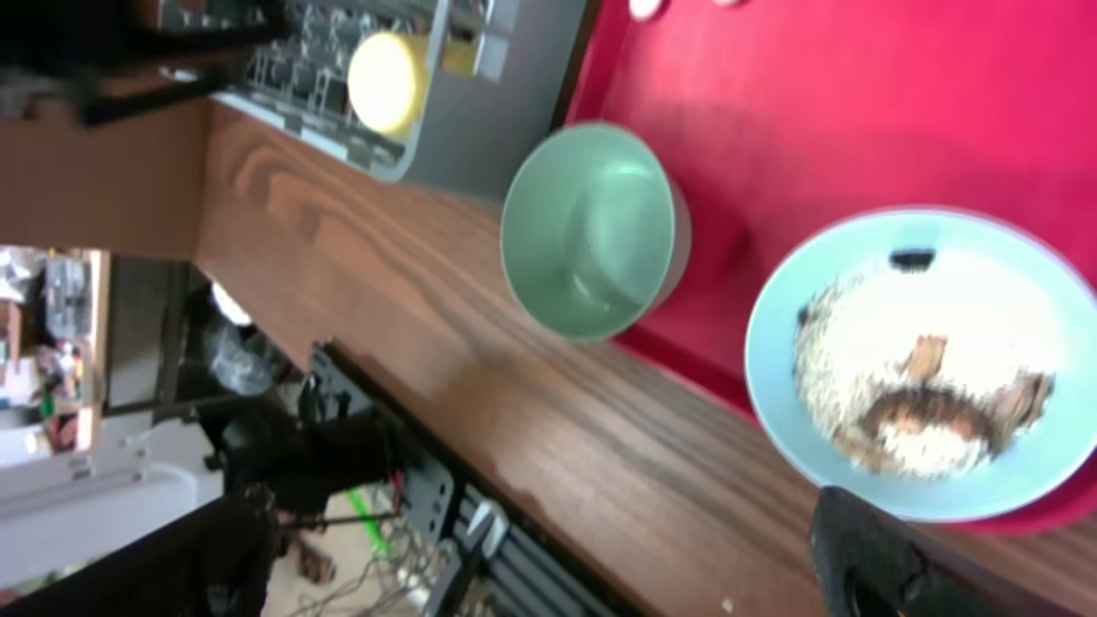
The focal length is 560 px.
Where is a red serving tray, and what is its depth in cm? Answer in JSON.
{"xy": [820, 110], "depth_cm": 27.2}
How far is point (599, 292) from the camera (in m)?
0.356
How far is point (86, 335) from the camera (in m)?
1.587
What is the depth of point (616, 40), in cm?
34.1
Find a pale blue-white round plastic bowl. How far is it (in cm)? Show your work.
Location: (977, 496)
Endpoints: (921, 208), (921, 520)
Span in pixels = 520 - 208 = 312 px
True span ≈ 12.6 cm
Distance = focal length * true span / span in pixels = 560 * 12.6 / 312 = 22.6 cm
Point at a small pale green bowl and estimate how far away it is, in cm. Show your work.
Location: (595, 213)
Endpoints: (513, 288), (665, 174)
Span in pixels = sqrt((665 - 513)^2 + (288 - 174)^2) = 190 px
True span ≈ 11.3 cm
Distance = focal length * true span / span in pixels = 560 * 11.3 / 190 = 33.3 cm
